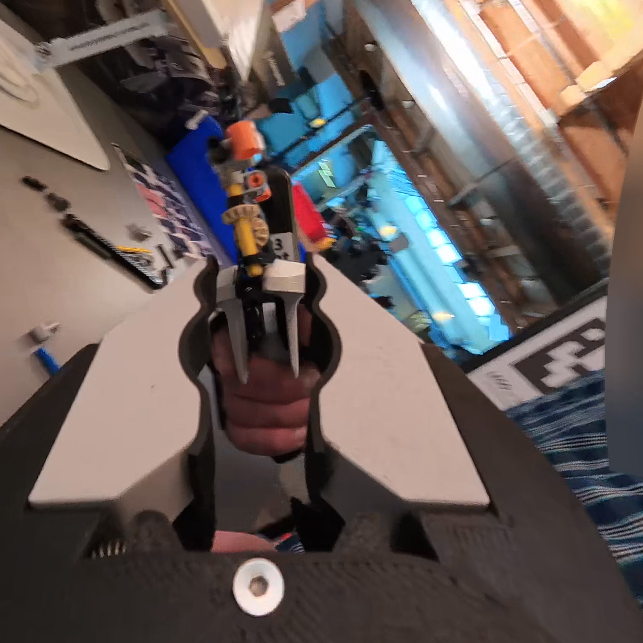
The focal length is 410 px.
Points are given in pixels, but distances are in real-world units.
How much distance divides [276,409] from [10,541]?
0.645 ft

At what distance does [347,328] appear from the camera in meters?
0.10

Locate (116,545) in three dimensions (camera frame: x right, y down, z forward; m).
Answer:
(-0.033, 0.036, 0.062)

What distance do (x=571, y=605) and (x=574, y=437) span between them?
0.25 meters

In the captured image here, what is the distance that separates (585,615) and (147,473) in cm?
6.1

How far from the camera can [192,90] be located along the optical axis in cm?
61.4

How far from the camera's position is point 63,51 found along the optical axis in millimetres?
357

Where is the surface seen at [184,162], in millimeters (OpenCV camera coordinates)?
(-235, -267, 646)

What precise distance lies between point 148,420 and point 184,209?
0.58m

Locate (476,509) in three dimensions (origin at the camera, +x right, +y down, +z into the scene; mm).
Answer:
(22, 28, 67)

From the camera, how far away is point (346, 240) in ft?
7.03

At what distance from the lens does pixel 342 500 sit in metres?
0.07

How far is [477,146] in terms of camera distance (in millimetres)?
4248

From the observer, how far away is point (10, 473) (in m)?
0.06

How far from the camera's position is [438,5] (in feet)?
11.88

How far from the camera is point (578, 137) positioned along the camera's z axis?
12.566 ft

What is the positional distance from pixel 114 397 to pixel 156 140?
2.364 ft
